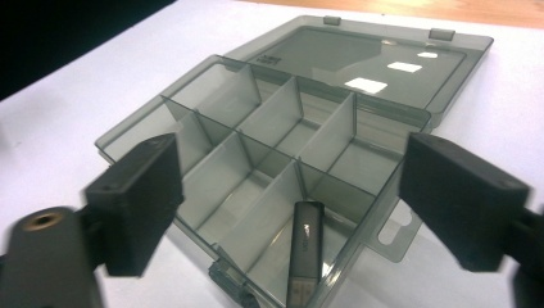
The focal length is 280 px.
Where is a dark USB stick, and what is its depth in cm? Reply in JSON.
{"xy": [304, 253], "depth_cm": 15.1}
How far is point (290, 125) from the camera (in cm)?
22.5
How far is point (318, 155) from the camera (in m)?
0.17
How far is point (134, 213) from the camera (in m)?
0.07
